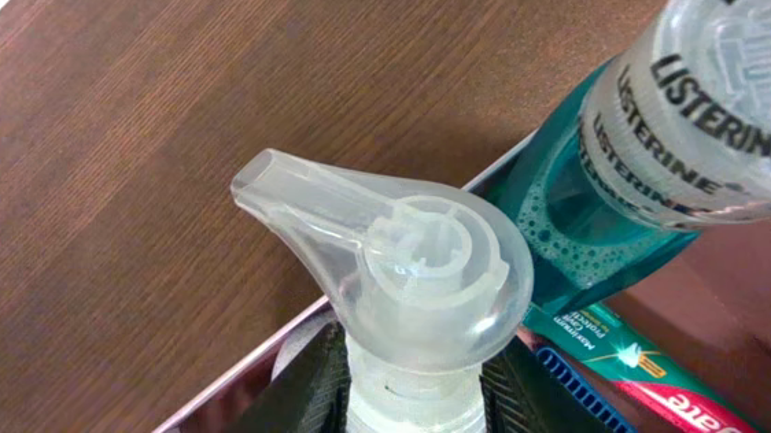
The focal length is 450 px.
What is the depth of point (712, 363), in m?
0.198
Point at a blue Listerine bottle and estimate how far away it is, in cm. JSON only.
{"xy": [700, 137], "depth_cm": 4.7}
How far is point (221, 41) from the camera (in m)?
0.254
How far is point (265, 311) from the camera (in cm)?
22.7
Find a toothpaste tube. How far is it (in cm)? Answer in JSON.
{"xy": [590, 335], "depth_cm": 19.3}
